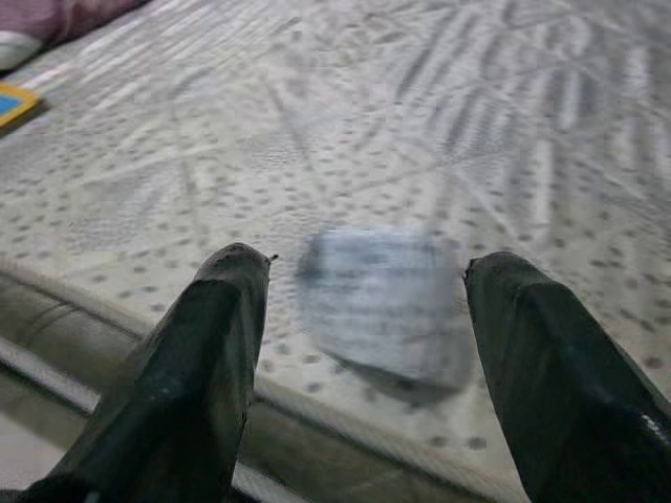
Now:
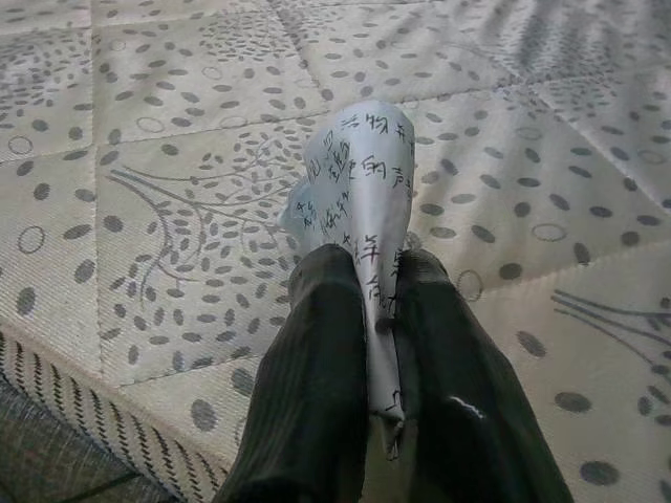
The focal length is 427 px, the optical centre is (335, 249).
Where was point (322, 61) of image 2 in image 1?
[319, 165]
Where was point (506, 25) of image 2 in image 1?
[442, 120]
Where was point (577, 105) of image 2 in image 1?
[479, 177]
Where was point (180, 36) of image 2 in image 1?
[232, 157]
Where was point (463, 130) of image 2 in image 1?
[404, 203]
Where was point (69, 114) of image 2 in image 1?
[177, 218]
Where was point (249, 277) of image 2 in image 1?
[284, 300]
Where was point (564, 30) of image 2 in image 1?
[481, 119]
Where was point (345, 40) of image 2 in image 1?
[333, 147]
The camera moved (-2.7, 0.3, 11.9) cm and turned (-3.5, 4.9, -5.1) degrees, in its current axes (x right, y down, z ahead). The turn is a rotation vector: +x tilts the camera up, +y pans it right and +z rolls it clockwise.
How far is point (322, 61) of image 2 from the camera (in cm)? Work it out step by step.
Match in image 1: (319, 165)
Lens distortion: small
With the camera's turn undone = (319, 165) rotated by (3.5, -4.9, 5.1) degrees = (291, 134)
Parallax in y = 134 - 61 = 73 px
Pixels from centre = 134 - 249 = -115 px
Depth = (focal length * move down - pixels from centre * move ahead) / parallax = (427 * 0.3 - (-115) * 11.9) / 73 = (128.1 - (-1368.5)) / 73 = 1496.6 / 73 = 20.5 cm
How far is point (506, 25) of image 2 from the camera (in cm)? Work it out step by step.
Match in image 1: (442, 120)
Lens distortion: small
With the camera's turn undone = (442, 120) rotated by (3.5, -4.9, 5.1) degrees = (418, 102)
Parallax in x = 418 - 506 = -88 px
Pixels from centre = 418 - 335 = 83 px
Depth = (focal length * move right - pixels from centre * move ahead) / parallax = (427 * (-2.7) - 83 * 11.9) / (-88) = (-1152.9 - 987.7) / (-88) = -2140.6 / (-88) = 24.3 cm
